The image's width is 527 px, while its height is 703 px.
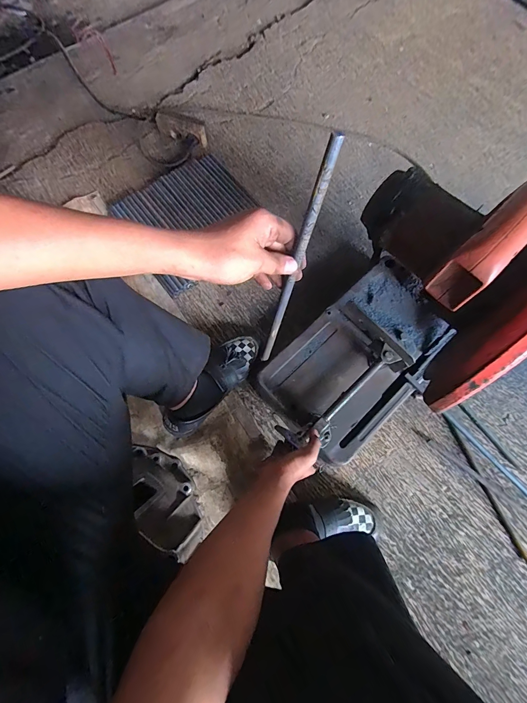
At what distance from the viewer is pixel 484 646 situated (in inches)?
23.44

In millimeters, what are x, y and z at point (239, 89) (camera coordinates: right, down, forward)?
(-73, -799, 982)

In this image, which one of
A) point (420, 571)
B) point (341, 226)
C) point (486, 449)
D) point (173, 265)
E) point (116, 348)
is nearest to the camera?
point (173, 265)

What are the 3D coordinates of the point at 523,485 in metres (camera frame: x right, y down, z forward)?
(0.552, 0.283, 0.681)

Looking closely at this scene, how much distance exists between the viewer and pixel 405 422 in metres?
0.71

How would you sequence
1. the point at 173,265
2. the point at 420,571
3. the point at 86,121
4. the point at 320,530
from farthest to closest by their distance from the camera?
the point at 86,121
the point at 420,571
the point at 320,530
the point at 173,265

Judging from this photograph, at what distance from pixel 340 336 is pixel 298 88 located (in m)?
0.82

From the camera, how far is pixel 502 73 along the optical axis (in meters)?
1.02

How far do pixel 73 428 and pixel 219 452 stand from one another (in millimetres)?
376

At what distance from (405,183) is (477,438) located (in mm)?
571

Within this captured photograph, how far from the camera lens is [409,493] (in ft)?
2.21

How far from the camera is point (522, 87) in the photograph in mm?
1009

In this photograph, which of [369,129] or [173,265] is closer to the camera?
[173,265]

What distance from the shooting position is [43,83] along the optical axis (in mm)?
983

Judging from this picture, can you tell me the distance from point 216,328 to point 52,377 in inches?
18.89

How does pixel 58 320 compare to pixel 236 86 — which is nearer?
pixel 58 320

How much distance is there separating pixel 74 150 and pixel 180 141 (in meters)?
0.31

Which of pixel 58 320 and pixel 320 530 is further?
pixel 320 530

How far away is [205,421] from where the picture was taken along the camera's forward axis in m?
0.70

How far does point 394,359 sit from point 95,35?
53.07 inches

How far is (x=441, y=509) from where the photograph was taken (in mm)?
663

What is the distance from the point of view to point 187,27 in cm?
104.1

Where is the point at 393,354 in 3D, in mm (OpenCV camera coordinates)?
(252, 5, 626)
